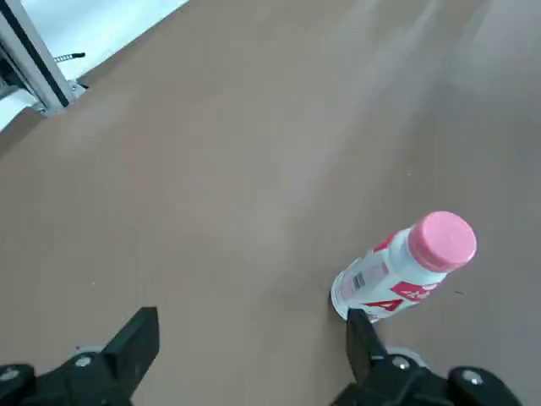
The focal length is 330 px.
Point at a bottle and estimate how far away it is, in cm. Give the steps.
Location: (399, 272)
Edges: (383, 241), (424, 298)
Size in pixels = sqrt((424 - 383)**2 + (298 - 241)**2) = 70 px
Actual size ~ 5.5 cm
Depth = focal length * actual size / size in pixels = 330 * 5.5 / 70 = 25.9 cm
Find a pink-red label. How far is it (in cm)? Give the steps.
Location: (412, 292)
Edges: (392, 291), (430, 292)
Size in pixels = sqrt((430 - 392)**2 + (292 - 291)**2) = 38 px
Actual size ~ 2.9 cm
Depth = focal length * actual size / size in pixels = 330 * 2.9 / 38 = 25.2 cm
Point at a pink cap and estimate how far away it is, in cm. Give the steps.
Location: (442, 241)
Edges: (416, 261), (467, 223)
Size in pixels = sqrt((467 - 416)**2 + (261 - 223)**2) = 64 px
Actual size ~ 4.3 cm
Depth = focal length * actual size / size in pixels = 330 * 4.3 / 64 = 22.2 cm
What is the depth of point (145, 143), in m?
0.472
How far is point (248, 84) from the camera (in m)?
0.542
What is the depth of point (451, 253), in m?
0.217
